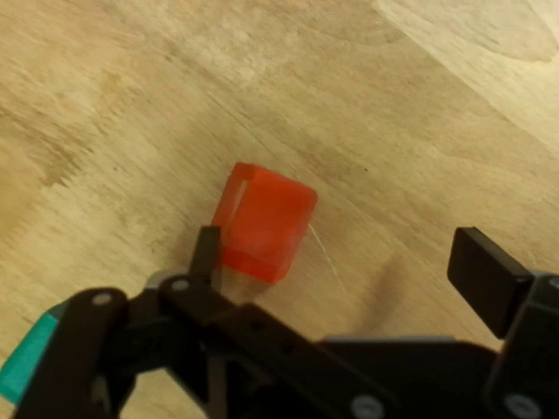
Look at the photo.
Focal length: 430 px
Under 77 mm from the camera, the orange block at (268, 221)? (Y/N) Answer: N
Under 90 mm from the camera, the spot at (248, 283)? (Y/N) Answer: N
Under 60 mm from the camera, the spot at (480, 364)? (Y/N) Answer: N
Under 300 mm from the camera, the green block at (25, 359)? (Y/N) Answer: Y
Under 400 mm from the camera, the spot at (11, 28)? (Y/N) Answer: Y
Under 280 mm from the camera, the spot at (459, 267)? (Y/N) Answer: Y
